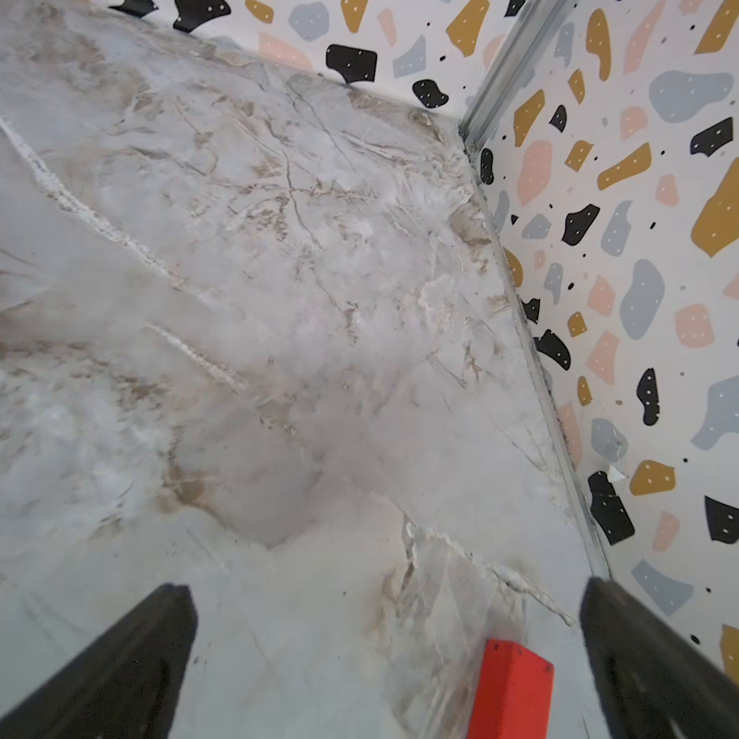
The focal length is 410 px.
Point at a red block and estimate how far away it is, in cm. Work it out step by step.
Pixel: (508, 691)
Edges: (477, 688), (551, 700)
Apparent size = √((551 − 477)² + (700 − 688)²) = 75 px
Real size ≈ 3.9 cm
Depth = focal length × real size ÷ apparent size = 410 × 3.9 ÷ 75 = 21.3 cm
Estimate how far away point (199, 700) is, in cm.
18.8
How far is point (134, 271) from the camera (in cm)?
25.8
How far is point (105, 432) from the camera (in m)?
0.217
